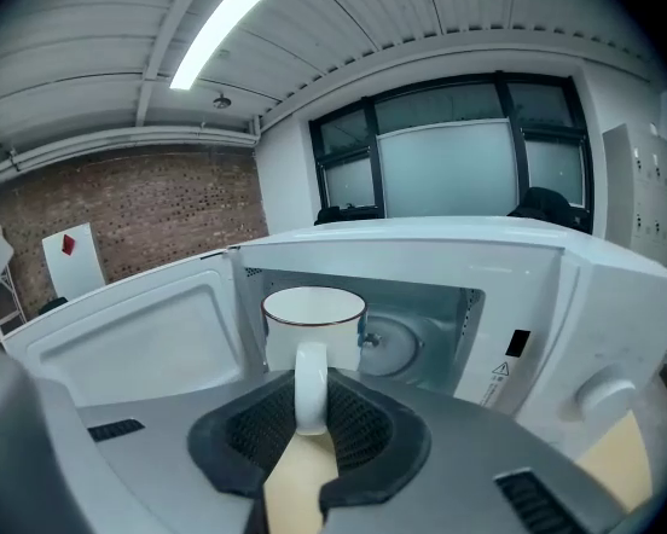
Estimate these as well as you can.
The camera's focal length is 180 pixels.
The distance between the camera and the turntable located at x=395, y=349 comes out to 31 cm.
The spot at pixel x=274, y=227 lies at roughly 333 cm from the camera.
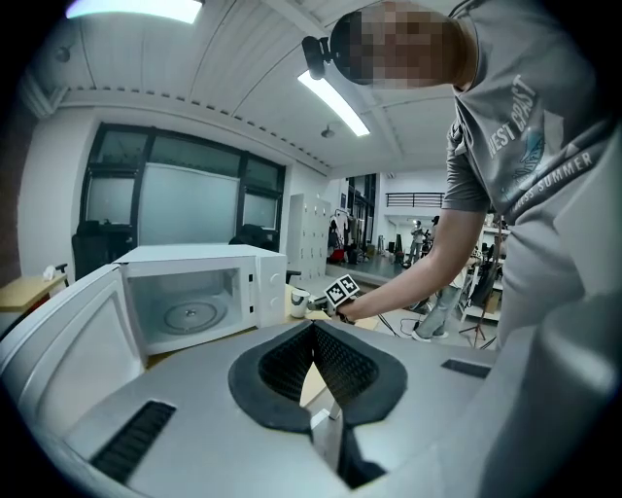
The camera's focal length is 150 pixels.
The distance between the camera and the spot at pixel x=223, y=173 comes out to 235 cm.
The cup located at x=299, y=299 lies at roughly 52 cm from the camera.
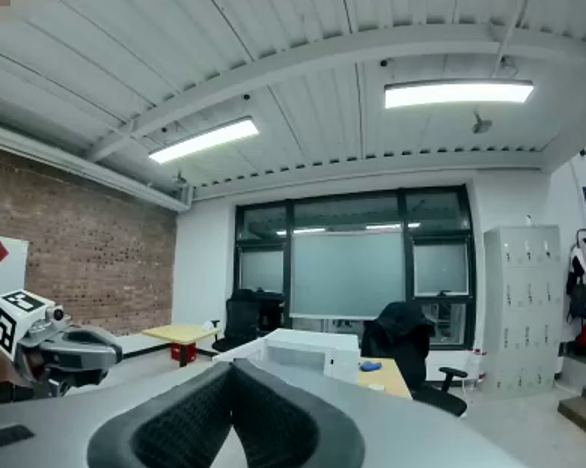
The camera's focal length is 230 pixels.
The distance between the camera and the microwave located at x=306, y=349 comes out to 102 cm.
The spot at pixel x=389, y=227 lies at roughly 347 cm from the camera.
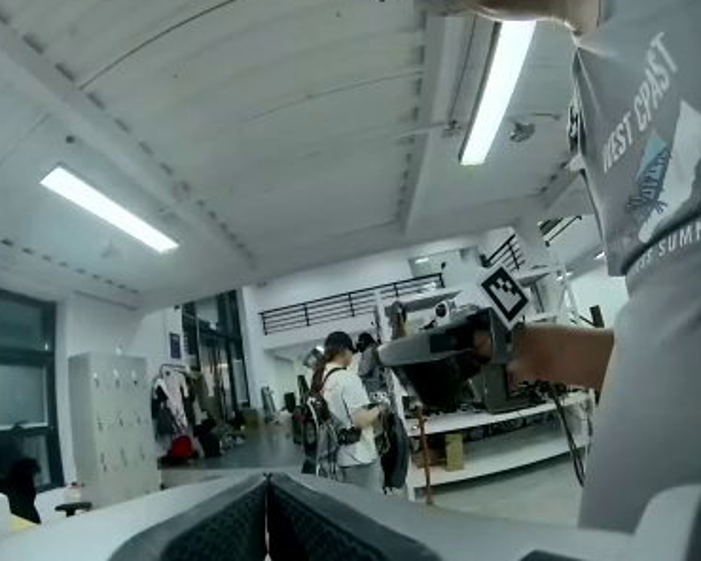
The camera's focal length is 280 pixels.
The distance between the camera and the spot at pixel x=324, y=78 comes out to 169 cm.
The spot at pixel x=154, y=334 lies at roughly 380 cm from the camera.
